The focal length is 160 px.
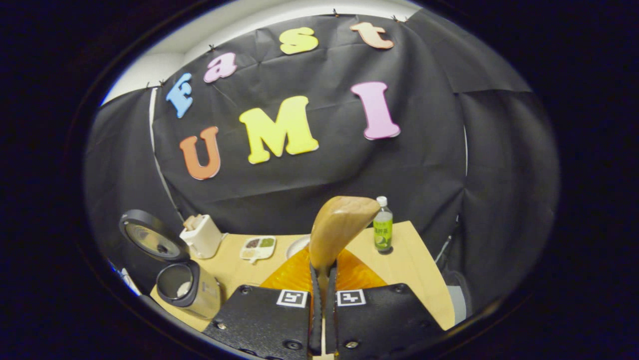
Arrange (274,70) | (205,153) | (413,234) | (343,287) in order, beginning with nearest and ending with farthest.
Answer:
(343,287)
(413,234)
(274,70)
(205,153)

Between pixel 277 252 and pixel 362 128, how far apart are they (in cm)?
70.5

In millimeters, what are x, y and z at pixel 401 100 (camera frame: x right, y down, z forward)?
(375, -433, 576)

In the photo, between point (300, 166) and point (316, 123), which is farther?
point (300, 166)

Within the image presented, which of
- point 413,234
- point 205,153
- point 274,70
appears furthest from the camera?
point 205,153

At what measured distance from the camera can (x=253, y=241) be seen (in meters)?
0.67

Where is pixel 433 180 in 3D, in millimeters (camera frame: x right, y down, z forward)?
(561, -15, 650)

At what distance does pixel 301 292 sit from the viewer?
0.06 metres

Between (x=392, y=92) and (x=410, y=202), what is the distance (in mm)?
619

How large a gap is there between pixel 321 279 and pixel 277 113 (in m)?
0.77

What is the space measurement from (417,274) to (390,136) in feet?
2.06

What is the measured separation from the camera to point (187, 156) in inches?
28.09

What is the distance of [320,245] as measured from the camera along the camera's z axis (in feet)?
0.31

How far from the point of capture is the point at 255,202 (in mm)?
802

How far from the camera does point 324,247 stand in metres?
0.10

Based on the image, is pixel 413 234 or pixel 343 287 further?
pixel 413 234

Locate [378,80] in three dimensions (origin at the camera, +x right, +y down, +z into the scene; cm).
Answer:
(27.1, -54.6, 56.0)

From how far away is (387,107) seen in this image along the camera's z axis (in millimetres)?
599

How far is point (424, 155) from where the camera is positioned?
63.1cm

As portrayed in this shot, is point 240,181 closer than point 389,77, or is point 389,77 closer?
point 389,77

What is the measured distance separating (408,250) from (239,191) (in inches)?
33.20

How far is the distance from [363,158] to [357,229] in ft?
2.12

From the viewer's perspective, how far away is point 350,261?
0.354 feet
